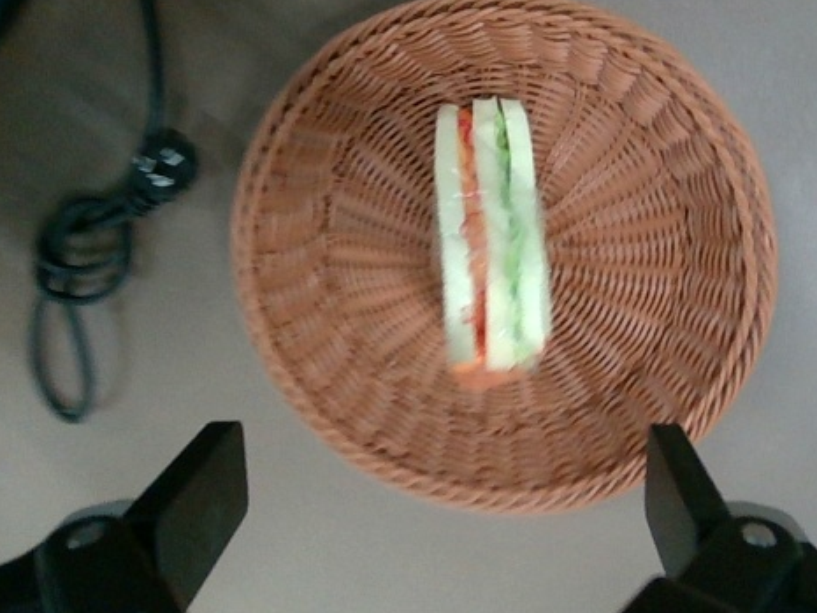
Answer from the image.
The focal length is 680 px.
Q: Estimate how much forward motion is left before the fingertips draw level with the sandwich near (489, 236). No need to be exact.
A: ~0.16 m
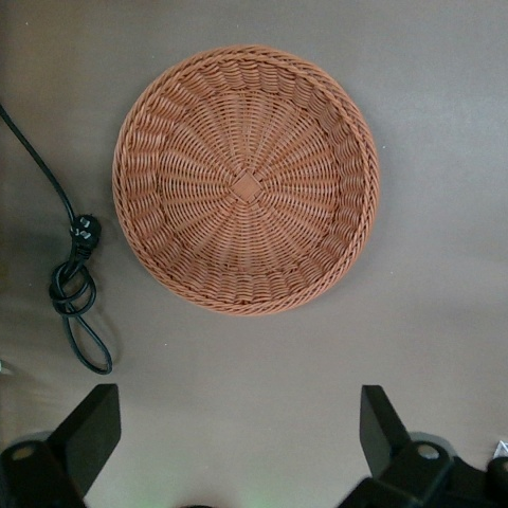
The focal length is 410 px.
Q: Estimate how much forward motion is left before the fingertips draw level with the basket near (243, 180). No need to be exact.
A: ~0.34 m
